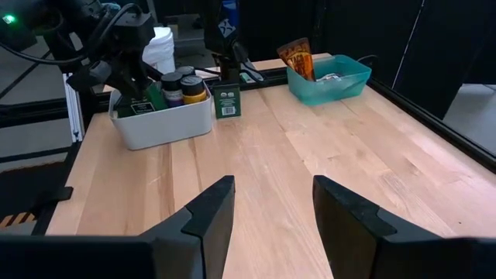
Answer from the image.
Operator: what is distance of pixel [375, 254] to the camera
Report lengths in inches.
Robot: Close to 2.4 in.
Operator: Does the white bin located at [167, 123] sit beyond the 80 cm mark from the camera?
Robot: No
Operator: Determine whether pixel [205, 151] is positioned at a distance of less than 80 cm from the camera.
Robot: Yes
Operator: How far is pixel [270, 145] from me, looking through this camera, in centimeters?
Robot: It's roughly 50.2 cm from the lens.
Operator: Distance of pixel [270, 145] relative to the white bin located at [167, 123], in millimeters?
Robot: Looks like 209 mm.
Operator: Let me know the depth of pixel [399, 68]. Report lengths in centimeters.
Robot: About 148.6 cm.
